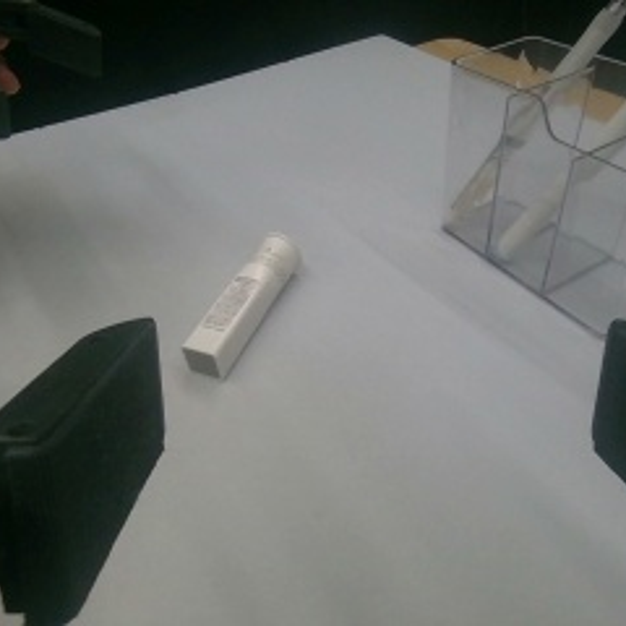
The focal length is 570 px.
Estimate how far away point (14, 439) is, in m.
0.060
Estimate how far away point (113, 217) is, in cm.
38.8
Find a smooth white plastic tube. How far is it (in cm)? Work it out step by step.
Pixel: (212, 345)
Opposite edges: (225, 292), (260, 319)
Size in pixels = √((260 - 225)² + (319 - 292)²) = 44 px
Real size ≈ 2.2 cm
Distance = focal length × real size / size in pixels = 570 × 2.2 / 44 = 28.5 cm
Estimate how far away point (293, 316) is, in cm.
30.4
